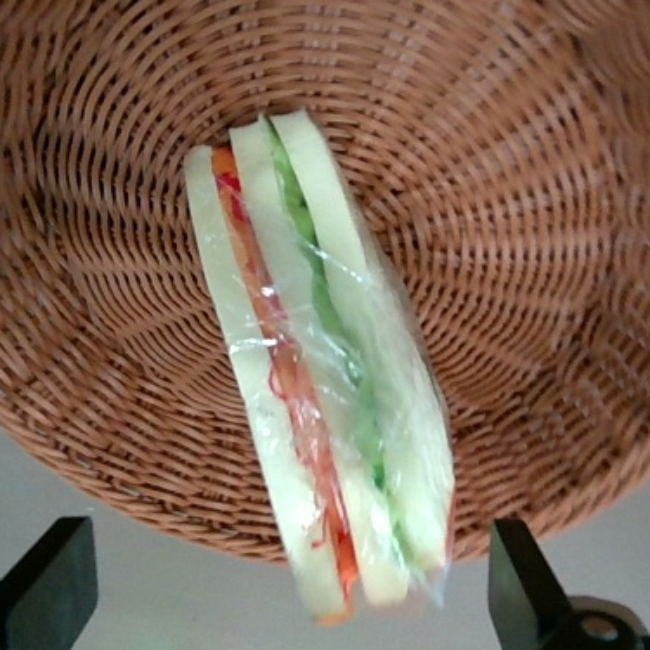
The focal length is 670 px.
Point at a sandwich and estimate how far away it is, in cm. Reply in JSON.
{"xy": [319, 377], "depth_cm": 19.7}
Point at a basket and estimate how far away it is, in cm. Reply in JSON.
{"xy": [579, 148], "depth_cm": 22.4}
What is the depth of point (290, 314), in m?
0.201
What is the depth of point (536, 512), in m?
0.270
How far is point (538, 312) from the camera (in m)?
0.263
